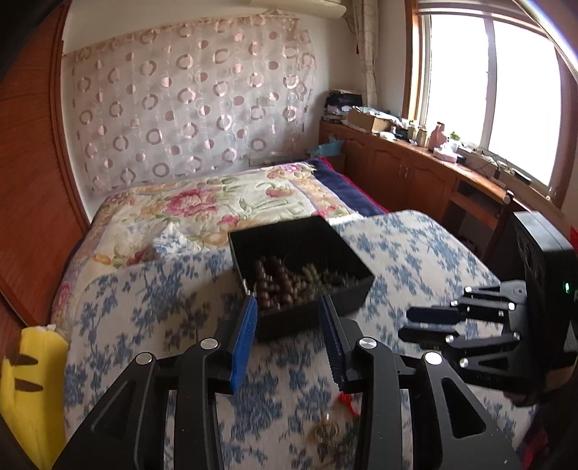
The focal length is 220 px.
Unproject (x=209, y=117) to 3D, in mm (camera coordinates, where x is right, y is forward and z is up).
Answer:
(-682, 1604, 1109)

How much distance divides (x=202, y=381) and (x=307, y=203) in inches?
39.54

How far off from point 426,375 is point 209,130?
6.783 feet

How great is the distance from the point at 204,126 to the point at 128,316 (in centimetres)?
188.2

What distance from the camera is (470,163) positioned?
108.8cm

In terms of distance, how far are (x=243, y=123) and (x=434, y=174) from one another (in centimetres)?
160.1

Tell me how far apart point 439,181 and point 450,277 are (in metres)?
1.126

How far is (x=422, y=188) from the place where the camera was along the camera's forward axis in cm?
122.2

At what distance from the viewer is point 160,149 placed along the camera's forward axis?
1569mm

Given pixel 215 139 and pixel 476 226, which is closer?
pixel 476 226

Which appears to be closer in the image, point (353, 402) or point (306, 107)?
point (353, 402)

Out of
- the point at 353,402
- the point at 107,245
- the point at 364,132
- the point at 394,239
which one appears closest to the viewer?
the point at 353,402

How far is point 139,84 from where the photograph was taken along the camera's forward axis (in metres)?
1.135

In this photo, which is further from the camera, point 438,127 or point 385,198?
point 385,198

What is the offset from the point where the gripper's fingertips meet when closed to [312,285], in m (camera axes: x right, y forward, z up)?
(0.028, 0.123, -0.011)

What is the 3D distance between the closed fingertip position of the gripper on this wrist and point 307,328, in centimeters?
10.8

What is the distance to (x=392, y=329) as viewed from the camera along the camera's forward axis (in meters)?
0.223

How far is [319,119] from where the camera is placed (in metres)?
1.998

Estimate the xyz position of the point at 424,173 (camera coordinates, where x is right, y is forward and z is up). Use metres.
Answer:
(0.864, 1.173, 0.461)

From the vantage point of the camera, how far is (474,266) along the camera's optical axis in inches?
11.93

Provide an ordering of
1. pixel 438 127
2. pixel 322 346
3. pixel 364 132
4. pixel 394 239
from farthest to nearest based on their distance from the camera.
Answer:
pixel 364 132 → pixel 438 127 → pixel 394 239 → pixel 322 346

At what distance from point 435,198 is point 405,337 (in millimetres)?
1334

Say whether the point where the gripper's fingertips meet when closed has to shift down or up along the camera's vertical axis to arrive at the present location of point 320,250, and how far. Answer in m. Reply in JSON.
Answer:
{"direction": "up", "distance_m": 0.028}

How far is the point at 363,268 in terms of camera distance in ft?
0.744

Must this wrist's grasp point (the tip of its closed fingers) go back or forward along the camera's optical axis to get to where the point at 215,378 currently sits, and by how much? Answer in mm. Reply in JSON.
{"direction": "back", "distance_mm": 69}

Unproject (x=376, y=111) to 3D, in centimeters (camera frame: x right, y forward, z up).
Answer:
(74.2, 151.2, 113.3)

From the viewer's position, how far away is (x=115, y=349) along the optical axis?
0.180 metres
